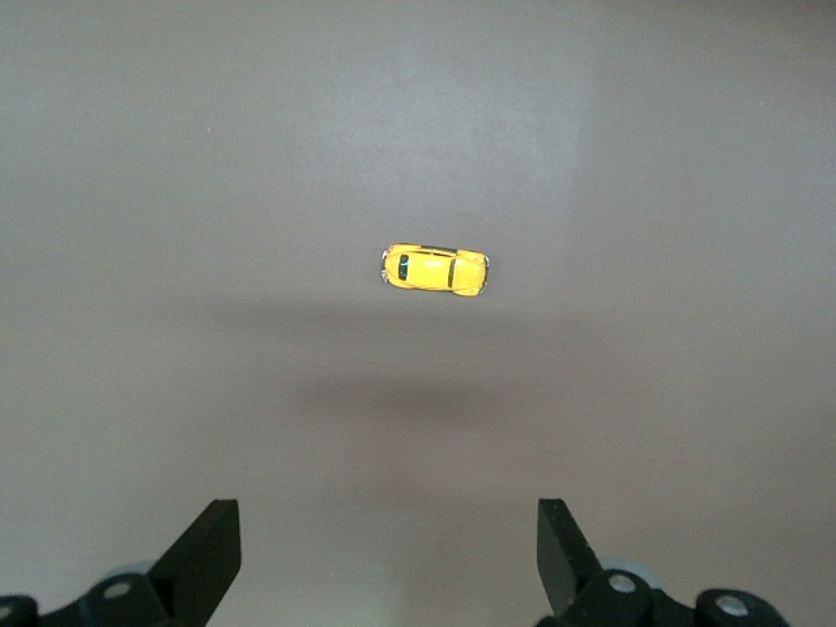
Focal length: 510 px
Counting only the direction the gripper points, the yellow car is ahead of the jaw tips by thirty-six centimetres.
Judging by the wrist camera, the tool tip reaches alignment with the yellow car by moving up.
